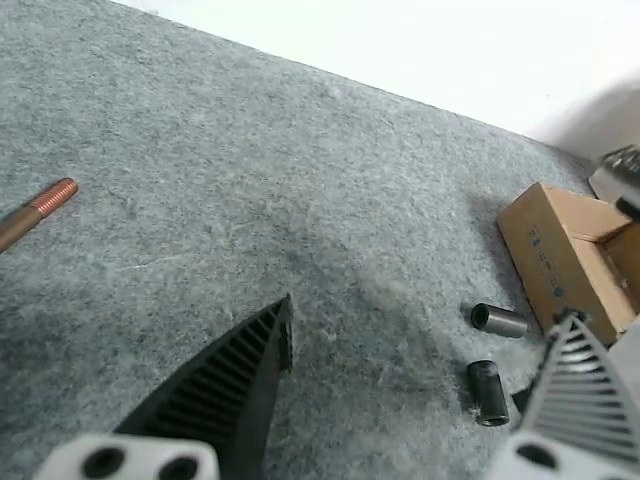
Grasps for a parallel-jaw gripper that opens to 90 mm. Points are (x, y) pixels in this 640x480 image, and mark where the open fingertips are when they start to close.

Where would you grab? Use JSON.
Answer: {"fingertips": [[451, 390], [512, 393]]}

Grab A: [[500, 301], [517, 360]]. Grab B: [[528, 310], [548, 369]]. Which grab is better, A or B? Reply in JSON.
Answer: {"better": "A", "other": "misses"}

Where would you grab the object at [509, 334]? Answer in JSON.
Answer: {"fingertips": [[491, 303], [500, 350]]}

